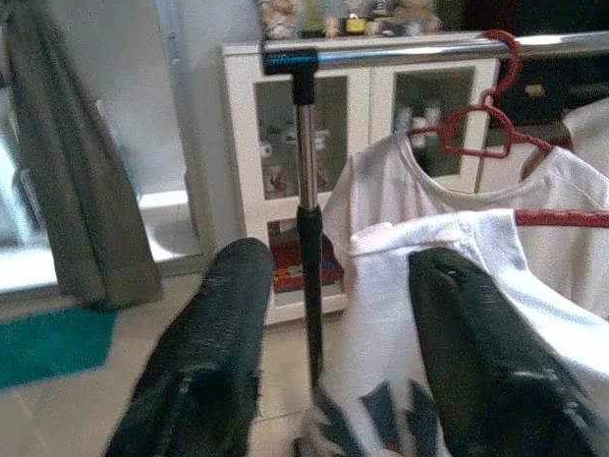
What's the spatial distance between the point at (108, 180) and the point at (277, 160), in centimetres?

53.3 cm

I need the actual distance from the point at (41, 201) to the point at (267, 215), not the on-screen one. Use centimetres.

73.3 cm

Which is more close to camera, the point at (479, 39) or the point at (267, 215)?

the point at (479, 39)

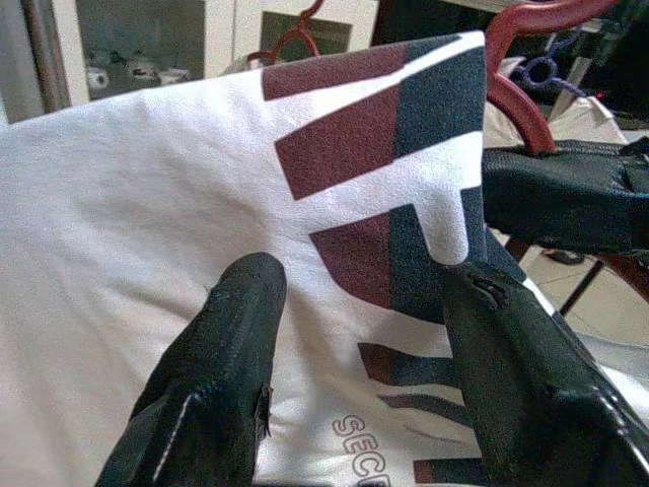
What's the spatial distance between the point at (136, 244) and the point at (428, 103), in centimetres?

9.4 cm

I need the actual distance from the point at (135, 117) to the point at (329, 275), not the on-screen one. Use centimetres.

7.1 cm

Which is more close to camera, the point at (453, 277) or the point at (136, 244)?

the point at (453, 277)

